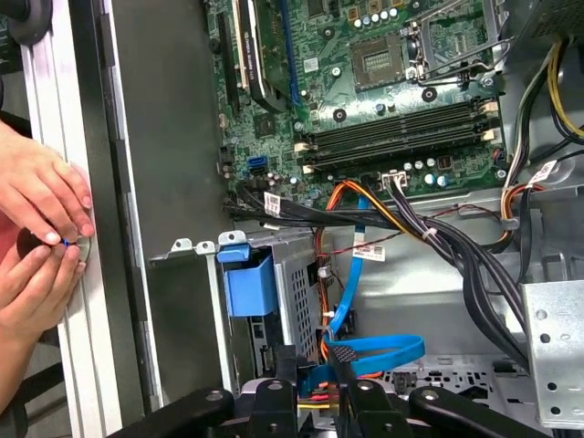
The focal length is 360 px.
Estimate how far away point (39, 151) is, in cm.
44.5
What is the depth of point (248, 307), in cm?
20.0
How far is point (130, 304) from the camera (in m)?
0.21
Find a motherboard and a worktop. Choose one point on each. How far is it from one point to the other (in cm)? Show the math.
Motherboard: pixel (383, 81), depth ≈ 30.5 cm
Worktop: pixel (135, 91), depth ≈ 23.1 cm
Offset across the image ≈ 18.2 cm
Depth offset = 30.5 − 23.1 = 7.4 cm
Straight-line distance = √(offset across the image² + depth offset²) = √(18.2² + 7.4²) = 19.6 cm
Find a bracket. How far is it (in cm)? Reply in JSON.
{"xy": [247, 284], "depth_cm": 20.0}
